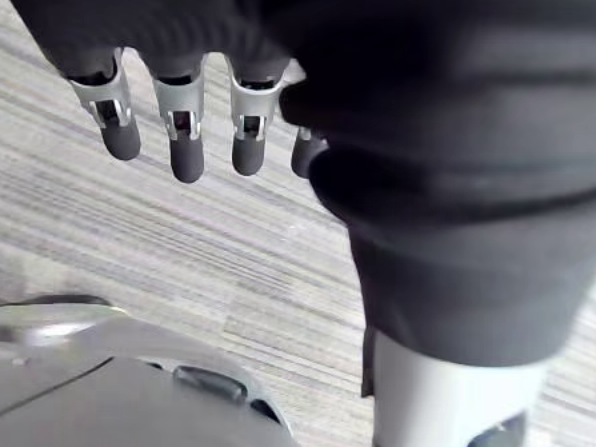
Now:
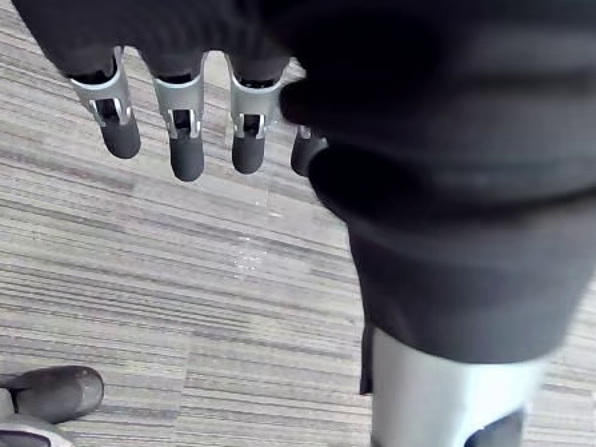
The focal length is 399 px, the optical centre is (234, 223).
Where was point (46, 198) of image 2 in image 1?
hidden
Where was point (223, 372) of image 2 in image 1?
[260, 325]
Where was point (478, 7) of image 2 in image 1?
on the gripper
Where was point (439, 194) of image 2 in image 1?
on the gripper
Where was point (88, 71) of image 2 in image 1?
on the gripper
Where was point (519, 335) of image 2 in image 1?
on the gripper
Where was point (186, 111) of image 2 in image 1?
on the gripper
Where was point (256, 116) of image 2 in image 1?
on the gripper
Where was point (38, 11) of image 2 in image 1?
on the gripper
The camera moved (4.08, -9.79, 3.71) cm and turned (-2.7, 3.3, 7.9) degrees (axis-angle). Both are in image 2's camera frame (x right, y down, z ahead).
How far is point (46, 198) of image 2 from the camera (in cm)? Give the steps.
Match in image 1: hidden, so can't triangulate
Estimated depth ≈ 55.8 cm
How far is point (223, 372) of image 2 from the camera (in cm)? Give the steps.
Match in image 1: (260, 325)
Lens distortion: small
Corrected for the turn = (260, 325) rotated by (2.7, -3.3, -7.9) degrees = (249, 302)
Parallax in y = 302 - 372 = -70 px
Pixels from centre = 302 - 223 = 79 px
Depth = (focal length * move down - pixels from centre * move ahead) / parallax = (399 * (-9.79) - 79 * 3.71) / (-70) = (-3906.21 - 293.09) / (-70) = -4199.3 / (-70) = 60.0 cm
